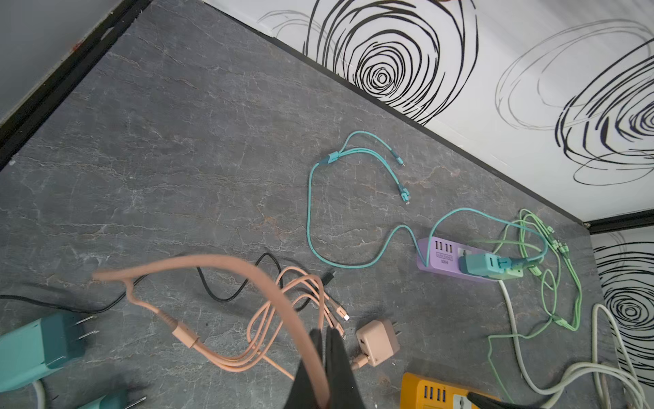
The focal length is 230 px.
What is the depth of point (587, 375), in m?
0.47
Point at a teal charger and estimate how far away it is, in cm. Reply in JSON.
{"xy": [58, 347], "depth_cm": 19.1}
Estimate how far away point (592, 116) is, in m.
0.43
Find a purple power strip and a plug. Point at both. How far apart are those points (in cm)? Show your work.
Purple power strip: at (446, 250), depth ~ 38.1 cm
Plug: at (375, 335), depth ~ 30.0 cm
Difference in the image plane ~ 16.3 cm
Depth difference = 38.1 - 30.0 = 8.1 cm
Total distance = sqrt(difference in the image plane**2 + depth difference**2) = sqrt(16.3**2 + 8.1**2) = 18.2 cm
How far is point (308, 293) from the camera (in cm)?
30.7
